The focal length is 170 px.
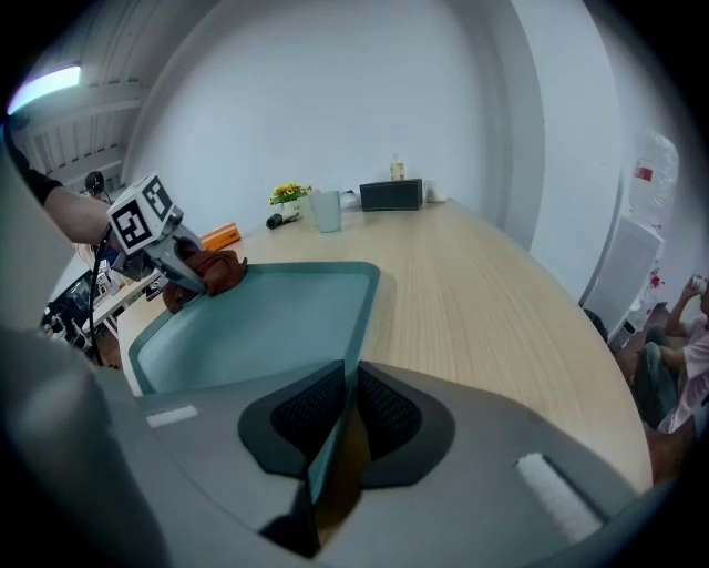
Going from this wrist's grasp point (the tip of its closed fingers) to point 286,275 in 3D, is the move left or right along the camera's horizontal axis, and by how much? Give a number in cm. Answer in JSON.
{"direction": "left", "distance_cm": 9.9}

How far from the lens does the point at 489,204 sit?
663 millimetres

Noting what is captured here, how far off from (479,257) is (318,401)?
259mm

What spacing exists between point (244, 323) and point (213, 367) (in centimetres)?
5.6

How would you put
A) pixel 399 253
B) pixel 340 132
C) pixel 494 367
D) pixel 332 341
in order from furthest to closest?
pixel 340 132, pixel 399 253, pixel 332 341, pixel 494 367

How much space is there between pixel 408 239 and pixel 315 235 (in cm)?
23.8

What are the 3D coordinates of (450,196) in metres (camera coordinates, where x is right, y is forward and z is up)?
(0.467, 0.710, 0.409)

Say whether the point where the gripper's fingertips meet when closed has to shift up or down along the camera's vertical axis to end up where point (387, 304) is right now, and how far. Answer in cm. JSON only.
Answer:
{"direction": "up", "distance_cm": 2.8}

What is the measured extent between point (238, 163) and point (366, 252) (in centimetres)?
123.1

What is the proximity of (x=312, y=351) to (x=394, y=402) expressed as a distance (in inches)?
3.32

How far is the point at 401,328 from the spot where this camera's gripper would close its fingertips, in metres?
0.056

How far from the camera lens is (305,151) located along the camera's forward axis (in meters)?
0.754

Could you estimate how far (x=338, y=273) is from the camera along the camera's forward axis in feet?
0.744

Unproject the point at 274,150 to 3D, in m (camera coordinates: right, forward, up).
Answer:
(-0.474, 0.774, 0.756)

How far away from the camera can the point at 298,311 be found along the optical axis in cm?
16.4

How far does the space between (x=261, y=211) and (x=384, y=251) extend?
111.2 cm

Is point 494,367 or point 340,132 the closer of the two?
point 494,367

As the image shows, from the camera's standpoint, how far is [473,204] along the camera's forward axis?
692 millimetres

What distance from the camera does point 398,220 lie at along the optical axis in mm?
430

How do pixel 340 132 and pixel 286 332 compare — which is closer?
pixel 286 332

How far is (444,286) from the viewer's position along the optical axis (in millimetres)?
172

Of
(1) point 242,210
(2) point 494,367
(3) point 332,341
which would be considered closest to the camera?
(2) point 494,367

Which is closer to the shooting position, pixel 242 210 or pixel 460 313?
pixel 460 313

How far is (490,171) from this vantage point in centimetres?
57.8

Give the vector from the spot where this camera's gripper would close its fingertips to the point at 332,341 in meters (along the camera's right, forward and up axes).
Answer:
(-0.012, 0.030, 0.001)

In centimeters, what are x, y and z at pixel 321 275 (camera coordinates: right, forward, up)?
(-4.7, 23.0, 0.6)

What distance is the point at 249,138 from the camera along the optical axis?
0.743m
